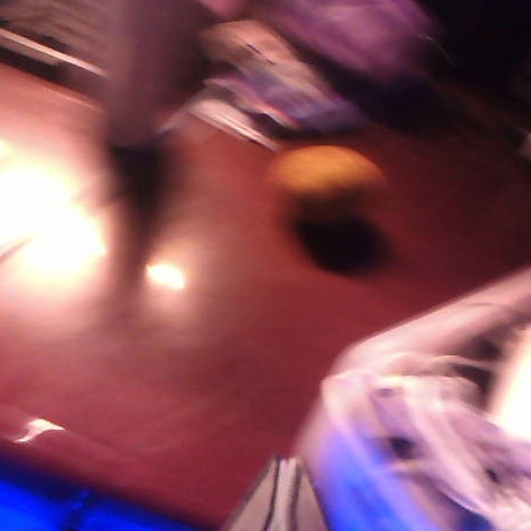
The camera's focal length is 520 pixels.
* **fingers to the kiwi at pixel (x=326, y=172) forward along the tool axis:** 0.290 metres
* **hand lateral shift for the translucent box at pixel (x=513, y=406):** right: 0.098 metres
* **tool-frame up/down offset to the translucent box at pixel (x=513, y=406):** down: 0.119 metres
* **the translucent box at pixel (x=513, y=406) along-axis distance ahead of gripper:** 0.135 metres
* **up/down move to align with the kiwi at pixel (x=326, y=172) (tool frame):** down: 0.049 metres
